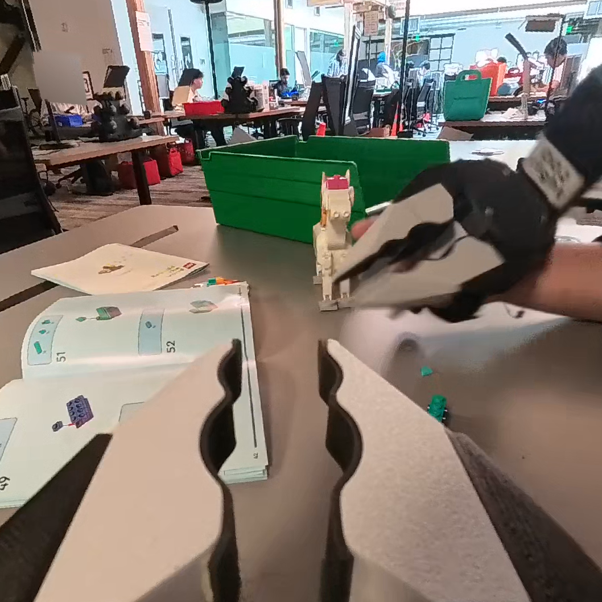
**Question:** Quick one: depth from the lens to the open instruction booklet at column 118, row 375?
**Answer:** around 310 millimetres

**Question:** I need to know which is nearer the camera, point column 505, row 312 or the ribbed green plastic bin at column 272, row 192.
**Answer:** point column 505, row 312

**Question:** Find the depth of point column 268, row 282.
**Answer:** around 500 millimetres

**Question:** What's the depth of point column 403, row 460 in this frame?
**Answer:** around 85 millimetres

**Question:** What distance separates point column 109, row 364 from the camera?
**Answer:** around 333 millimetres

